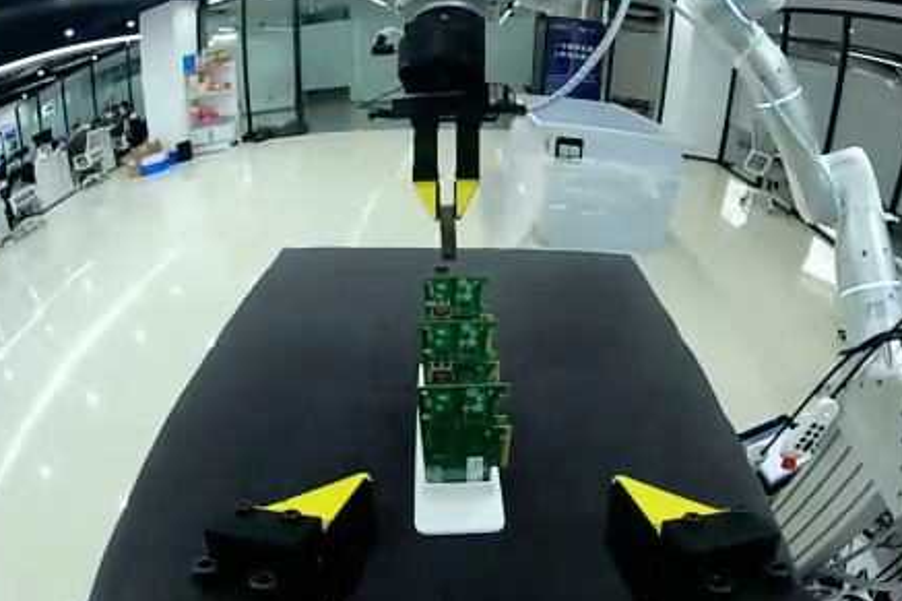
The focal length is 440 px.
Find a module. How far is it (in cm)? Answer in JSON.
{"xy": [465, 395], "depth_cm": 30.1}
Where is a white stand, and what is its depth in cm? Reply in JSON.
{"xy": [446, 509], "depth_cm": 36.6}
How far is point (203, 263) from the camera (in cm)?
225.1
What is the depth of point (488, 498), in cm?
37.8
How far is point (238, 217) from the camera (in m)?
2.809
